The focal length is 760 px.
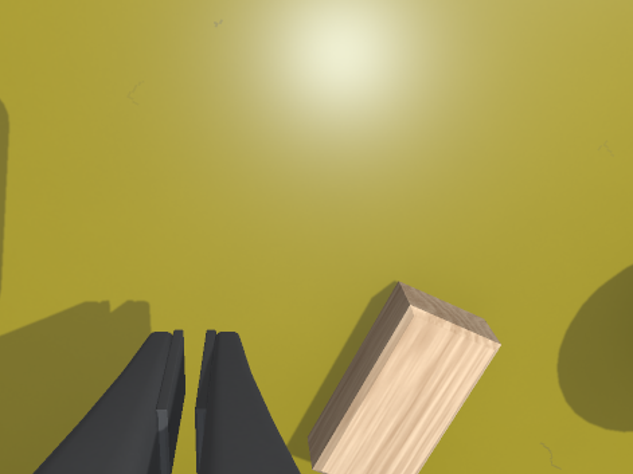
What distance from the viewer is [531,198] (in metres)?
0.16

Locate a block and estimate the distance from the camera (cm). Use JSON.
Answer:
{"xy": [401, 392], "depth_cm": 15.4}

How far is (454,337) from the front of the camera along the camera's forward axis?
150 millimetres

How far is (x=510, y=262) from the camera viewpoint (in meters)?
0.16

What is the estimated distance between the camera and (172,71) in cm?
14.0

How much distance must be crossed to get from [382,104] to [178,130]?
0.130 feet

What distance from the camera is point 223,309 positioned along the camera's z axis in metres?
0.16

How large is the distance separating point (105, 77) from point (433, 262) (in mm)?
76

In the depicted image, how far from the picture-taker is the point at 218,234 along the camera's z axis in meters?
0.15

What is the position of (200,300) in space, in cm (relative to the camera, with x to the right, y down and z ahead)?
(-2.4, 1.3, 15.7)

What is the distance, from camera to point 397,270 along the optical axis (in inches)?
6.28

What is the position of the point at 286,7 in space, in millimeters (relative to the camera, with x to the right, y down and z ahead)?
(-5, -42, 138)

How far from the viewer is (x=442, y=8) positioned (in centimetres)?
14.1

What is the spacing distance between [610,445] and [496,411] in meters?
0.03
